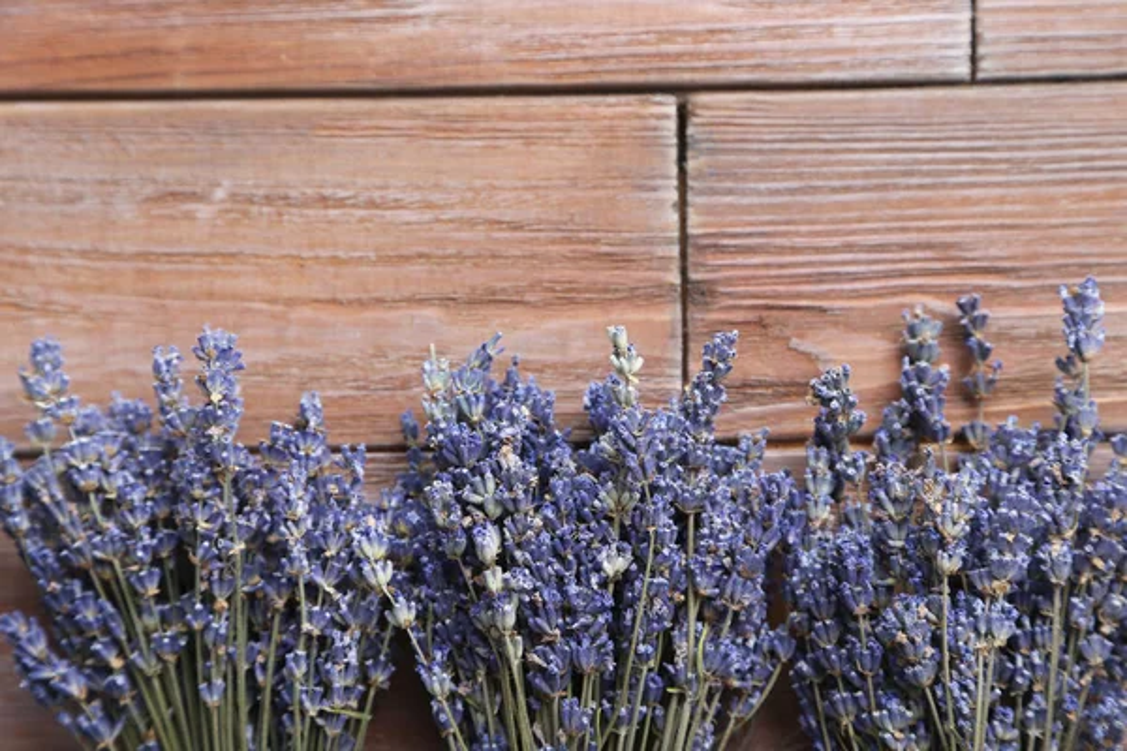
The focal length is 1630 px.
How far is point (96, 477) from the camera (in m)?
0.43
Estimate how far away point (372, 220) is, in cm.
47.6
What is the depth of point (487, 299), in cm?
47.7
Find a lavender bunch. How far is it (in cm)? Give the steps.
Pixel: (588, 564)
Opposite edges: (423, 368), (742, 721)
Apparent size = √((742 - 423)² + (721 - 368)²) = 476 px
Actual size ≈ 12.5 cm
Distance from the camera = focal length · actual size / apparent size = 1630 · 12.5 / 476 = 42.8 cm
